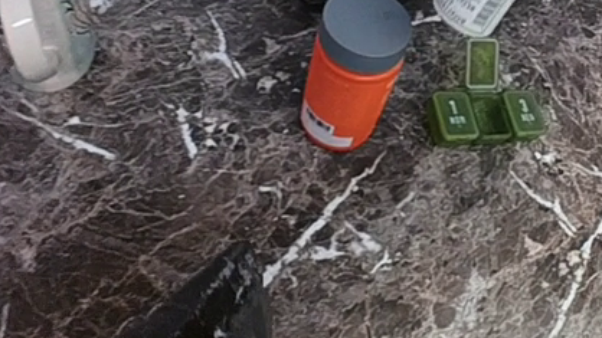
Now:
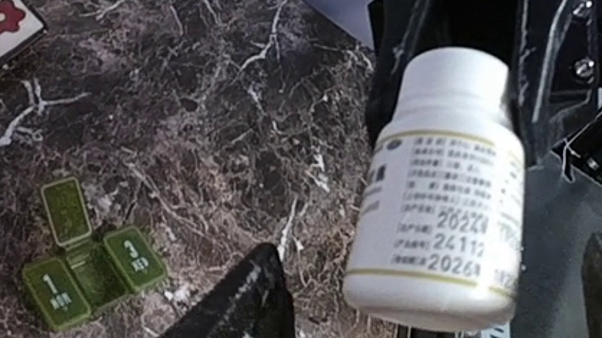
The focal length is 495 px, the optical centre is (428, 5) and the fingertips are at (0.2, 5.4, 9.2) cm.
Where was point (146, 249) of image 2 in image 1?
[535, 109]
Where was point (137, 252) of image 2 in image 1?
[528, 108]
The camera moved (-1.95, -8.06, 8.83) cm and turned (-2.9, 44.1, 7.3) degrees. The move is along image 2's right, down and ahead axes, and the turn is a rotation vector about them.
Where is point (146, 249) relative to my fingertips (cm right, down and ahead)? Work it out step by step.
Match in image 1: (535, 109)
Lens distortion: too large to triangulate
Depth by eye ≈ 24.5 cm
Right of the camera ≈ -17.4 cm
Down from the camera ≈ 15.1 cm
Offset = (right, down, depth) - fingertips = (-17.4, 15.1, 24.5) - (0.2, 5.4, 9.2) = (-17.6, 9.7, 15.3) cm
Between the fingers? no
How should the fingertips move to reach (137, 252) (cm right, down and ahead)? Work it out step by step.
Match in image 1: (528, 108)
Lens distortion: too large to triangulate
Depth by eye ≈ 23.8 cm
Right of the camera ≈ -17.6 cm
Down from the camera ≈ 15.0 cm
Offset = (right, down, depth) - fingertips = (-17.6, 15.0, 23.8) - (0.2, 5.4, 9.2) = (-17.8, 9.6, 14.6) cm
Between the fingers? no
